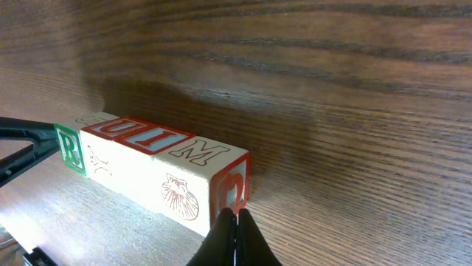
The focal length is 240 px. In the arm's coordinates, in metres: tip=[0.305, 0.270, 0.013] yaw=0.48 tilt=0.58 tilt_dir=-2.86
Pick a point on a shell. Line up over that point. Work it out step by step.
Shell: pixel (181, 193)
Spot straight below the gripper: (260, 193)
Gap right in the image ≈ -0.020 m
Gap up in the image ≈ 0.008 m
Image right, in the arm's axes = (cos(yaw), sin(yaw)) = (cos(0.48), sin(0.48)) = (0.887, 0.462)
Image up, in the arm's axes = (-sin(yaw), cos(yaw)) = (-0.462, 0.887)
Move = gap right × image right + gap up × image up = -0.020 × (0.887, 0.462) + 0.008 × (-0.462, 0.887) = (-0.021, -0.002) m
Target = tip + move = (0.305, 0.270) + (-0.021, -0.002) = (0.284, 0.268) m
Length of the move = √((-0.021)² + (-0.002)²) = 0.021 m
Lined up before moving (within 0.02 m)? 0.021 ≥ 0.02, so no
